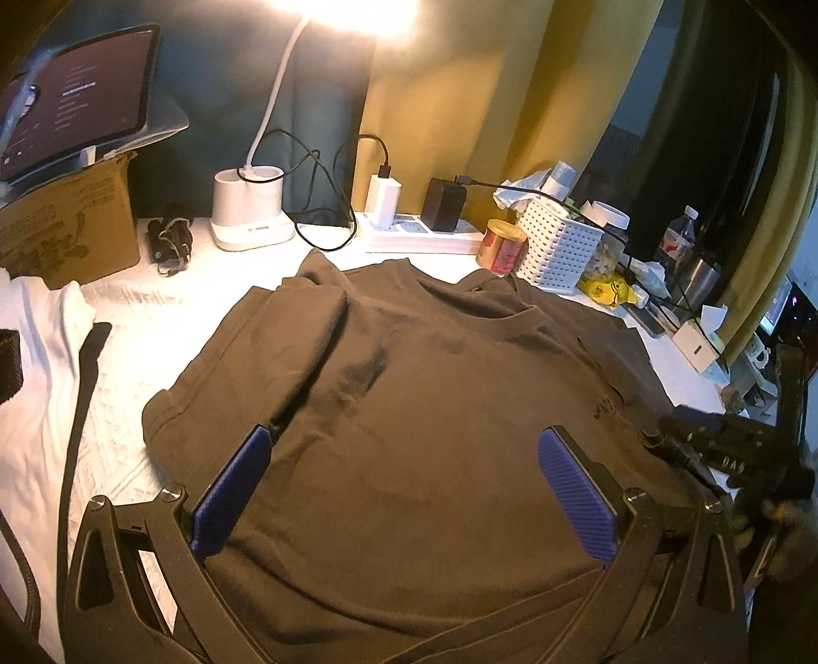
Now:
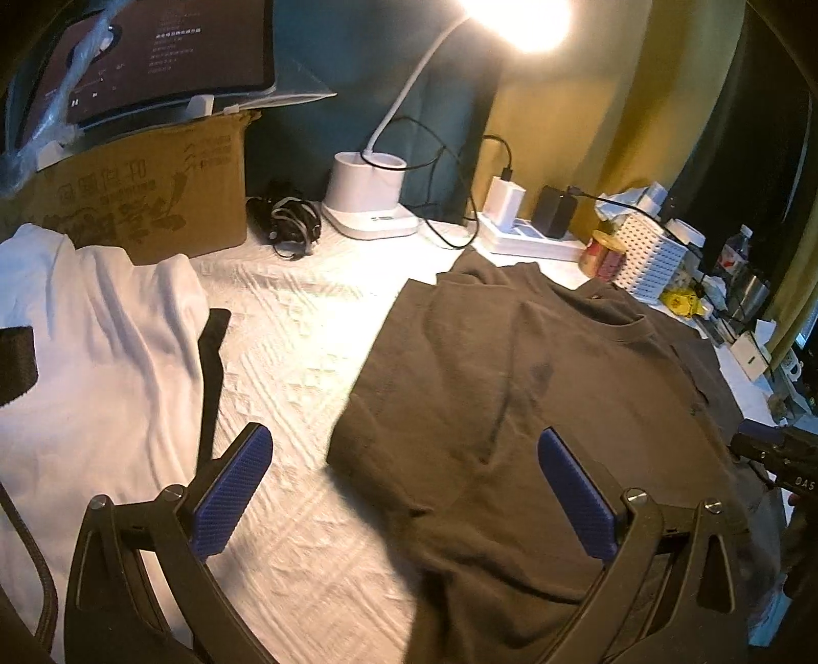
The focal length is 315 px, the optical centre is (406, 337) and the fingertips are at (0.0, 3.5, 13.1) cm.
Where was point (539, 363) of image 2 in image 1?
[357, 363]
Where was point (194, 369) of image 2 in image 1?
[75, 371]
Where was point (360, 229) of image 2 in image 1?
[234, 241]
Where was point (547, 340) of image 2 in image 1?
[375, 339]
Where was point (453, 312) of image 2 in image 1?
[273, 316]
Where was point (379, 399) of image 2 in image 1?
[190, 398]
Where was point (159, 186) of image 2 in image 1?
[66, 224]
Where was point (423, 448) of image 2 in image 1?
[212, 445]
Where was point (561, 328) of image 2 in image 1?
[410, 325]
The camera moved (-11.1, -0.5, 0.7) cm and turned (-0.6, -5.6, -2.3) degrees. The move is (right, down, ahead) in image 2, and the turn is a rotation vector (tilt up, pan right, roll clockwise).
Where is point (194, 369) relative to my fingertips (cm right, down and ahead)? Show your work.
Match in image 1: (75, 371)
Lens distortion: too large to triangulate
Estimated depth ≈ 14.4 cm
Right of the camera ≈ -11.6 cm
Down from the camera ≈ 1.7 cm
From the fingertips = (right, down, depth) - fingertips = (-11.6, 1.7, 14.4) - (0.0, 3.5, 13.1) = (-11.6, -1.8, 1.3) cm
Between the fingers? no
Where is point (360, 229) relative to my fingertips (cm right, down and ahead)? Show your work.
Match in image 1: (234, 241)
Lens distortion: too large to triangulate
Estimated depth ≈ 30.9 cm
Right of the camera ≈ -4.7 cm
Down from the camera ≈ -11.3 cm
From the fingertips = (right, down, depth) - fingertips = (-4.7, -11.3, 30.9) - (0.0, 3.5, 13.1) = (-4.7, -14.8, 17.8) cm
Between the fingers? no
